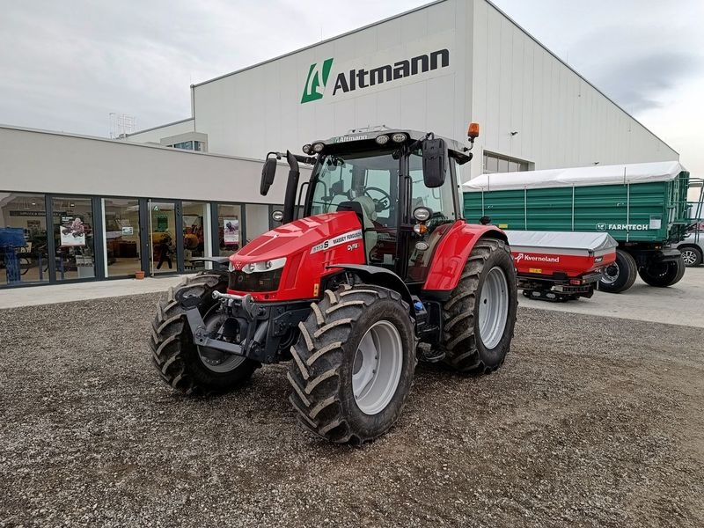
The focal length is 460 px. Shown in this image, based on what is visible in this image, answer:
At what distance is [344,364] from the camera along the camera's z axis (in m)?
2.68

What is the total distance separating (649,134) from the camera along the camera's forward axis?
4088cm

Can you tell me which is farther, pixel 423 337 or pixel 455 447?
pixel 423 337

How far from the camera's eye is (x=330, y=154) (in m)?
4.06

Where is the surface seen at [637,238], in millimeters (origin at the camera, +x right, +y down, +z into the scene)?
(5906, -519, 9562)

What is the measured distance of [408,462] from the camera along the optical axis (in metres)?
2.78

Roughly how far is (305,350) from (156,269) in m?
11.4

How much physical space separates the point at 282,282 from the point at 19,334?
16.7 feet

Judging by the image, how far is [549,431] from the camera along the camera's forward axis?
3.22m

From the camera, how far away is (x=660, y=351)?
212 inches

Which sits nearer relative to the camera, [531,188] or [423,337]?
[423,337]

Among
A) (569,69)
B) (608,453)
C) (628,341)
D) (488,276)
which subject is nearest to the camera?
(608,453)

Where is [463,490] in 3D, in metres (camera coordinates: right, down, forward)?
(0.60, 1.23, 2.50)

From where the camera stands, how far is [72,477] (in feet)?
8.55

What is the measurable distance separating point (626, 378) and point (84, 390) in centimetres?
493

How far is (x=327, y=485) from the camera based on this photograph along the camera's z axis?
253 centimetres

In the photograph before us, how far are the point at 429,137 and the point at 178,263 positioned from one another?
11.0 m

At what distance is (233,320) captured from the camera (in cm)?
324

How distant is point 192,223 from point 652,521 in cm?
1285

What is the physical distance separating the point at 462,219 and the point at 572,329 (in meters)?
3.05

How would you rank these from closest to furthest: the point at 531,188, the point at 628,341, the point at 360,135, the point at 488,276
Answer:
the point at 360,135, the point at 488,276, the point at 628,341, the point at 531,188

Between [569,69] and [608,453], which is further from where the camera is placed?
[569,69]

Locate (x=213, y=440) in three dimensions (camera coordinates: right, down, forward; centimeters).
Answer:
(-91, 116, 304)
